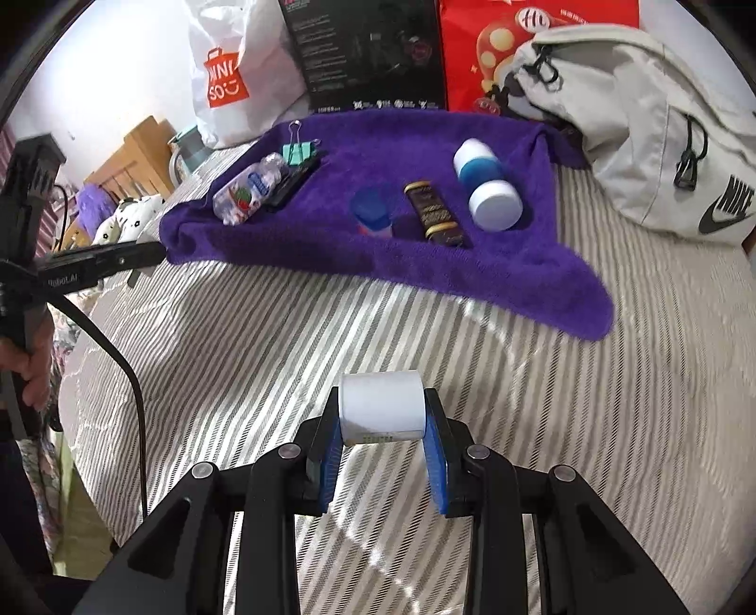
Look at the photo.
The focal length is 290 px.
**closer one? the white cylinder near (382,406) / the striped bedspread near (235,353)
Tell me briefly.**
Closer: the white cylinder

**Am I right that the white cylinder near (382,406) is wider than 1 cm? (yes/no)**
yes

